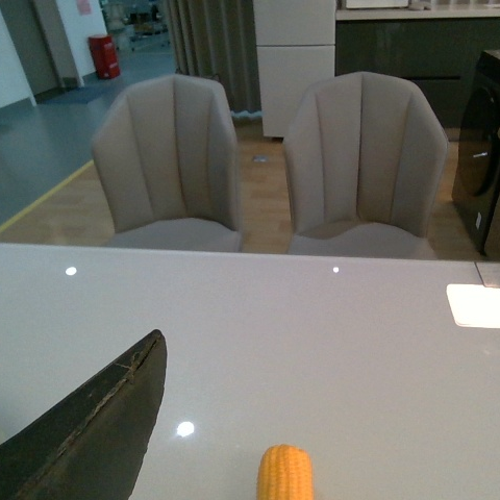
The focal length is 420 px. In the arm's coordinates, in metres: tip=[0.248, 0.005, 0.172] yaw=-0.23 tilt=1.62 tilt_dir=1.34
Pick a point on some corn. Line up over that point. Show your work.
Corn: pixel (284, 471)
Going straight down, the gripper lands: below the image
Error right in the image ≈ -0.032 m
Error up in the image ≈ 0.155 m
Image right, in the arm's axes = (cos(yaw), sin(yaw)) = (cos(-0.23), sin(-0.23)) = (0.974, -0.228)
Image up, in the arm's axes = (-sin(yaw), cos(yaw)) = (0.228, 0.974)
Move = error right × image right + error up × image up = -0.032 × (0.974, -0.228) + 0.155 × (0.228, 0.974) = (0.004, 0.158) m
New position = tip + move = (0.248, 0.005) + (0.004, 0.158) = (0.252, 0.163) m
Length of the move = √(0.004² + 0.158²) = 0.158 m
Lined up before the move (within 0.02 m)? 0.158 ≥ 0.02, so no
